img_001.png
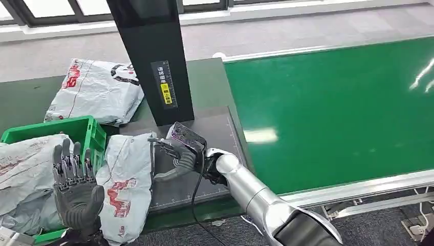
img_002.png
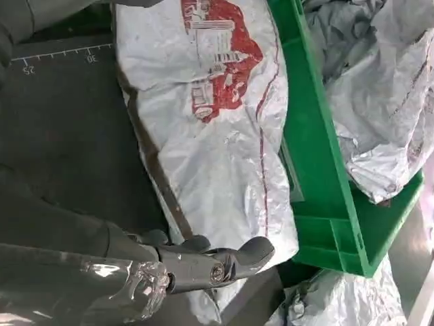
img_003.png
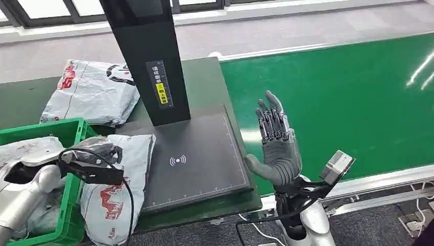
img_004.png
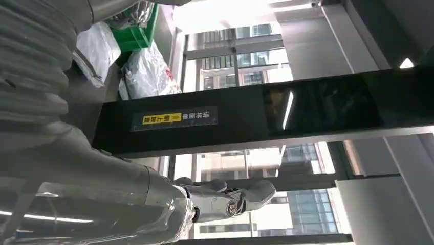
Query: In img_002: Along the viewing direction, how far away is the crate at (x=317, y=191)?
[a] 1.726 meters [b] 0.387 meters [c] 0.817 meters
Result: b
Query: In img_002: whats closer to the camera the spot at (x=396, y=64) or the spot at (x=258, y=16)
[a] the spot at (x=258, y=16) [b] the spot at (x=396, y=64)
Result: a
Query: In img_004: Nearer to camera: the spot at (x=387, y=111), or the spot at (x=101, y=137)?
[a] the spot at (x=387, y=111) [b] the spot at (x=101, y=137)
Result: a
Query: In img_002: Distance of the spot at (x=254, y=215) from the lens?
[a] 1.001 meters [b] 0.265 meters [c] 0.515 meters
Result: b
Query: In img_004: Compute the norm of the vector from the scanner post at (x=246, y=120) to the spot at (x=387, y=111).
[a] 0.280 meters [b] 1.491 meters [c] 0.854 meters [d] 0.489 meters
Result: a
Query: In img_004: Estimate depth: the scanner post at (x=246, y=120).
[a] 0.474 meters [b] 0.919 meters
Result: a
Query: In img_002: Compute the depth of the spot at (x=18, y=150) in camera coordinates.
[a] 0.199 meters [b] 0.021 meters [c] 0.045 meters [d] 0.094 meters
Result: a
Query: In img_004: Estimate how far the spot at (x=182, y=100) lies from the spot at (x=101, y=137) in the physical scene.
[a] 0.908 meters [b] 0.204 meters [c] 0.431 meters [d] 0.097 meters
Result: b
